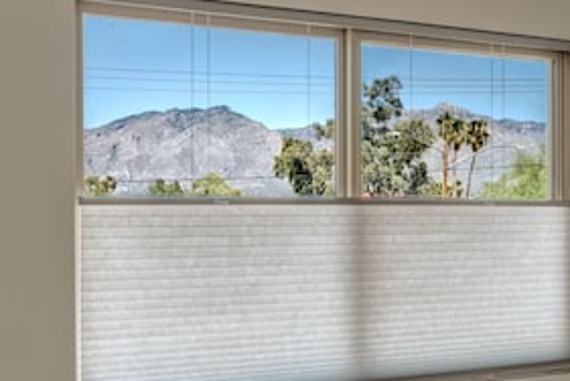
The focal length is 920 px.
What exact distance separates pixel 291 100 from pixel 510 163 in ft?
3.03

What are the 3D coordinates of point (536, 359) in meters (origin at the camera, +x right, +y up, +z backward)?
(0.95, -0.64, -3.37)

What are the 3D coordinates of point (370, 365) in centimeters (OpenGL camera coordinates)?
(29, -60, -309)

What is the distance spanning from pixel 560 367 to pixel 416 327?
0.66 m

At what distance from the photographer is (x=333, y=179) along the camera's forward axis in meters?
3.10

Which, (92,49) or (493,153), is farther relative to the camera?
(493,153)

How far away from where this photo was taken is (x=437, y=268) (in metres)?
3.20

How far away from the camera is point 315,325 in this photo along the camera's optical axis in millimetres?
3017

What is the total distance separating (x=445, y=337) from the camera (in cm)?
321

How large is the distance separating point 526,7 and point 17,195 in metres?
1.91

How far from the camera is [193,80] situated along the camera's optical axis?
115 inches

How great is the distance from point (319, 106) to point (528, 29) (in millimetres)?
893

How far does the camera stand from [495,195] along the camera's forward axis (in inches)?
133

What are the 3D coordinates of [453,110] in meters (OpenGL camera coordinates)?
(0.62, 0.29, -3.30)

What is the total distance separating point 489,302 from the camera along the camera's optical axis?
329 centimetres

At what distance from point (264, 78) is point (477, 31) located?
84 centimetres

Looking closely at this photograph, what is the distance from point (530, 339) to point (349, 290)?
2.59 ft

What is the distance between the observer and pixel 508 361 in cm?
332

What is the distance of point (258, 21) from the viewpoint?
9.78 feet

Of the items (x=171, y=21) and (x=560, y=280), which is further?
(x=560, y=280)
